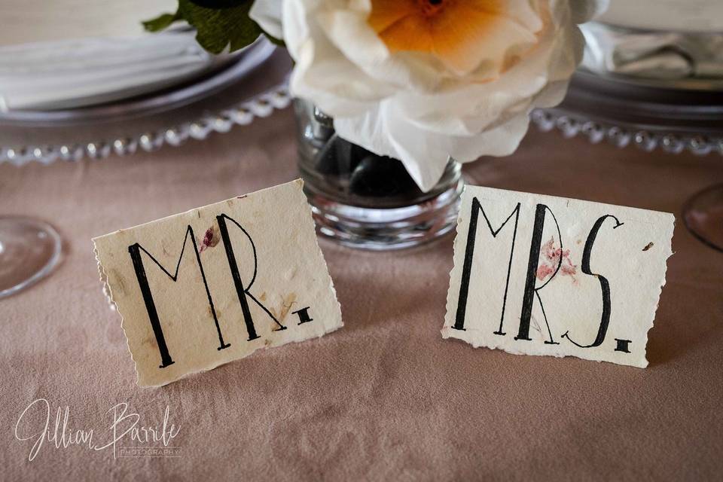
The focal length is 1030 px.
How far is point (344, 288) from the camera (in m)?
0.54
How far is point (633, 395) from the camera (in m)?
0.47
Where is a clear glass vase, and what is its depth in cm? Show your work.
Location: (369, 190)
Endpoints: (298, 149), (446, 233)
Size in pixels = √((446 − 298)² + (233 − 149)²) = 170 px
Real size ≈ 9.0 cm
Depth = focal length × real size ÷ size in pixels = 1030 × 9.0 ÷ 170 = 54.5 cm
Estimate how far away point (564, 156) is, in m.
0.63
